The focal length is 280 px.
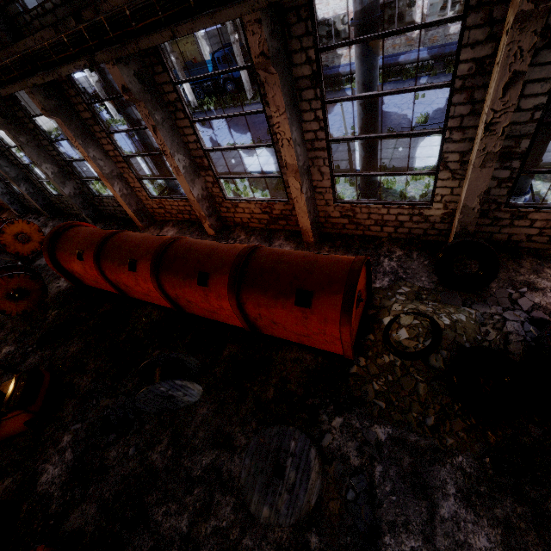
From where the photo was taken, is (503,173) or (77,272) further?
(77,272)

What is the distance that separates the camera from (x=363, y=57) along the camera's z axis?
22.1 ft

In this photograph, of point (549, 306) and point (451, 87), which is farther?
point (549, 306)

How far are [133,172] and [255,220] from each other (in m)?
6.02

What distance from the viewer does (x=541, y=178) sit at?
9.93m

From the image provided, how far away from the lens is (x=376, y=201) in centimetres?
857

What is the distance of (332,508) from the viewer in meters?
5.14

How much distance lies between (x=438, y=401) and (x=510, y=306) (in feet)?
10.5

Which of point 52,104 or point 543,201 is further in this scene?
point 52,104

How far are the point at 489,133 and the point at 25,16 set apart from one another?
43.8 ft

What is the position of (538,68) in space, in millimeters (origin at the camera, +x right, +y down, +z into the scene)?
(4844, -3814, 5074)

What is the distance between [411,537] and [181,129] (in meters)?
11.9

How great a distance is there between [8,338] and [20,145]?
875 cm

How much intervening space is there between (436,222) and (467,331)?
11.2ft

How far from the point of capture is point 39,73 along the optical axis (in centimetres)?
870

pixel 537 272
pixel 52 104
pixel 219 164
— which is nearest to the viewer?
pixel 537 272

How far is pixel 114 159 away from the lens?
12.0 meters

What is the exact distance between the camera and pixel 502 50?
469cm

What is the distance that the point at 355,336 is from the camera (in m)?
7.15

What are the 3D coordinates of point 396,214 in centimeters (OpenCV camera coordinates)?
(375, -188, 855)

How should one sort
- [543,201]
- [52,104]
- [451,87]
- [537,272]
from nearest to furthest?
[451,87]
[537,272]
[543,201]
[52,104]

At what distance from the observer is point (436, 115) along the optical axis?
1492 centimetres

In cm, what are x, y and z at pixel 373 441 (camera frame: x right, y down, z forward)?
(204, 346, 575)
